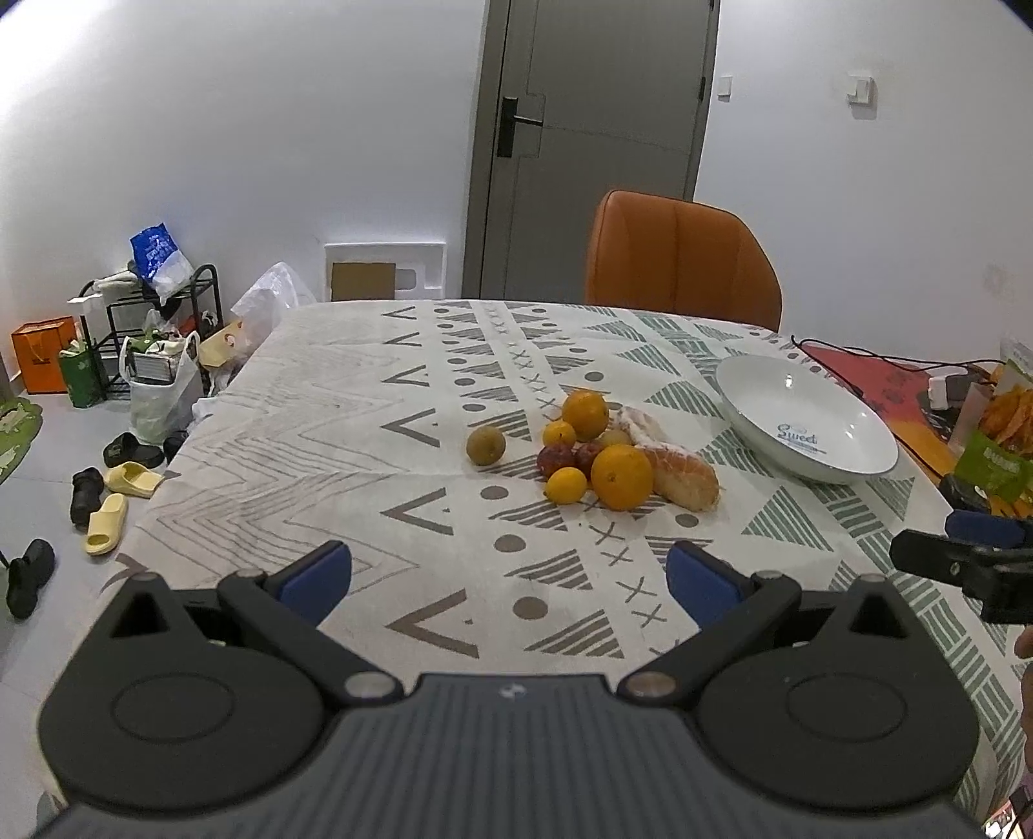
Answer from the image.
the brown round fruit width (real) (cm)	2.8
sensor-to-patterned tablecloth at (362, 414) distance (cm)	37.0
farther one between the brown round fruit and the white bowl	white bowl
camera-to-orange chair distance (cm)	90.9
